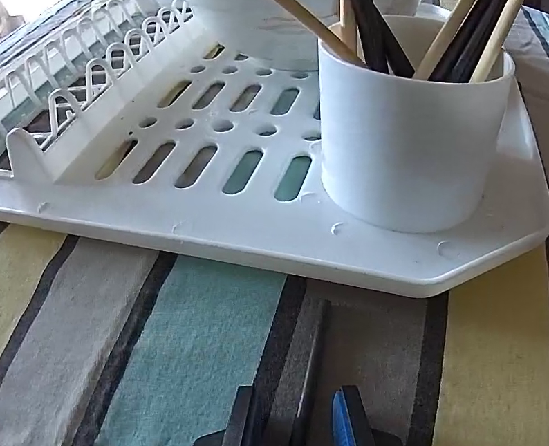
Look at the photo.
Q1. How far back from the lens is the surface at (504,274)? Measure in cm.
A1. 15.0 cm

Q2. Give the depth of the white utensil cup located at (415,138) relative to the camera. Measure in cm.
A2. 12.2 cm

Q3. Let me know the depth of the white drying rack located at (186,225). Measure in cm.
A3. 15.8 cm

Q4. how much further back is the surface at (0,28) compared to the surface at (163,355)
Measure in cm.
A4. 256.7 cm

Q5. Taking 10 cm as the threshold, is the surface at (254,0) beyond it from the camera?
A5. Yes

